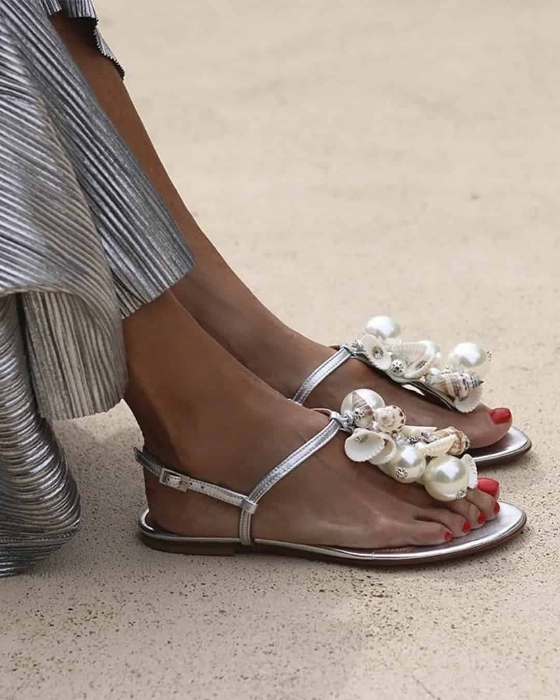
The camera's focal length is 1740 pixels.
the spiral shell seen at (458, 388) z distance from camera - 122.7 centimetres
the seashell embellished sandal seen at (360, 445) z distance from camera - 112.1 centimetres
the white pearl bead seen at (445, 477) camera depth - 111.1 centimetres
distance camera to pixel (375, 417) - 112.9 centimetres
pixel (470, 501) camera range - 112.5 centimetres
